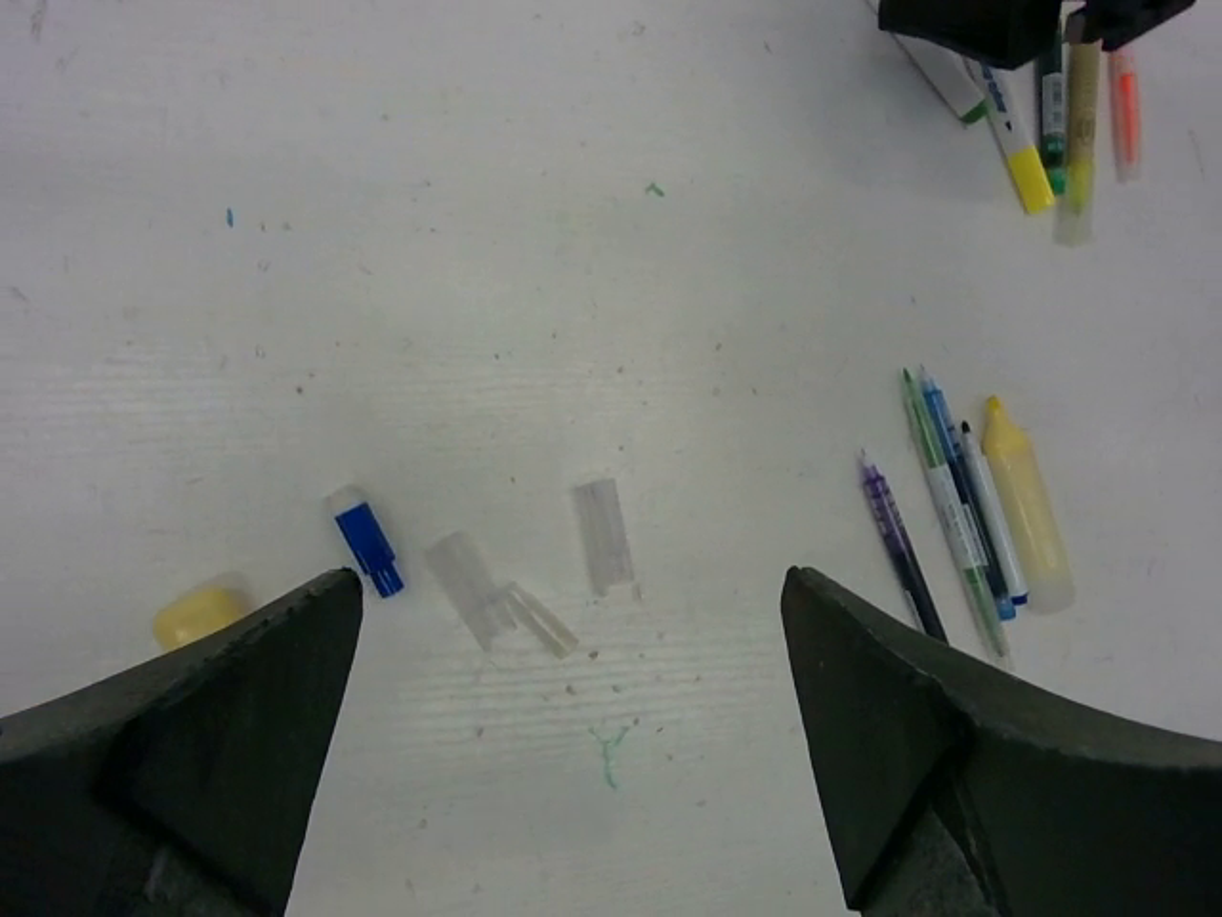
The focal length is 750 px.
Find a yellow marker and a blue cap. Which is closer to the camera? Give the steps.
Yellow marker: at (1007, 447), depth ≈ 34.0 cm
Blue cap: at (358, 524), depth ≈ 25.2 cm
Depths: 25.2 < 34.0
Answer: blue cap
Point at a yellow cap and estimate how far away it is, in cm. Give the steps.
Pixel: (1028, 172)
Edge pixels: (1020, 152), (1041, 209)
Apparent size = √((1041 - 1020)² + (209 - 152)²) = 61 px
True size ≈ 2.9 cm
Depth = focal length · true size / apparent size = 750 · 2.9 / 61 = 35.7 cm
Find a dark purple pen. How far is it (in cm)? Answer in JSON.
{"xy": [875, 488], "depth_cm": 32.4}
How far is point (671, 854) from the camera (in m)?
0.290
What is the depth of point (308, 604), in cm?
12.2
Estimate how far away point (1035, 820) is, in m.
0.065
